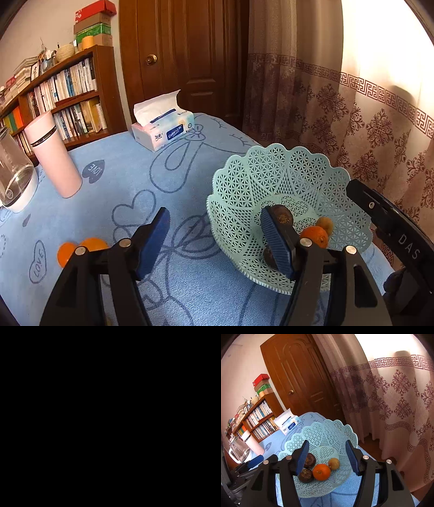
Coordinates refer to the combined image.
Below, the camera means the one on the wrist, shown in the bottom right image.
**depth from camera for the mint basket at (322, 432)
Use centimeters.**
25.2 centimeters

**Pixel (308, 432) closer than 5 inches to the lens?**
no

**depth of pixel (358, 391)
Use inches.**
26.4 inches

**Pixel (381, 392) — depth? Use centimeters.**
42.9 centimeters

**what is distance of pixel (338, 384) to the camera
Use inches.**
29.6 inches

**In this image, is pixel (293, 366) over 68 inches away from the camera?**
no

